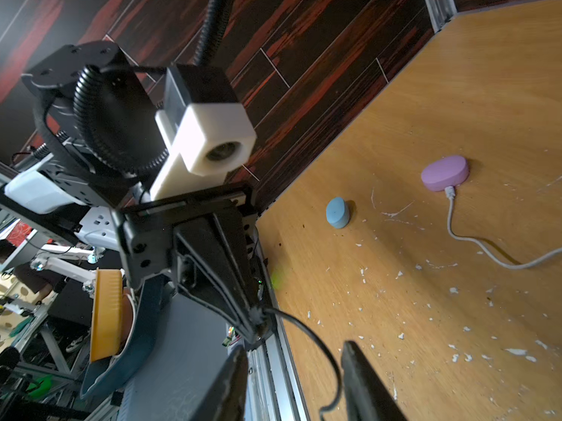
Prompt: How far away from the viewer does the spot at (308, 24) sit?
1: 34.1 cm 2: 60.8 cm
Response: 2

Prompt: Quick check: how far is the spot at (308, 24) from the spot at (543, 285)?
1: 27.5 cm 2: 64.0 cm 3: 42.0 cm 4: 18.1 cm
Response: 2

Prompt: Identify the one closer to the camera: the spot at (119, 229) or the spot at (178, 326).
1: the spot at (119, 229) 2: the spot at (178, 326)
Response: 1

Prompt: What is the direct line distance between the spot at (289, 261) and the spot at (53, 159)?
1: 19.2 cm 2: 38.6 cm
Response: 2

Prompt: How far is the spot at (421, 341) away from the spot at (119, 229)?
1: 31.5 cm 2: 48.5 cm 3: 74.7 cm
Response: 1

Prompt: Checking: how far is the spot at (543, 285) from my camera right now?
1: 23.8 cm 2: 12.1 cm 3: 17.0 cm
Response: 1

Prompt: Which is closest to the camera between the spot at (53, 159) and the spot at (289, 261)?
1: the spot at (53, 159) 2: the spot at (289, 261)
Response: 1

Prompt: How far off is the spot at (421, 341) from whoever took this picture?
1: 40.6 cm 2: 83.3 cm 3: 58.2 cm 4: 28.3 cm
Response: 4

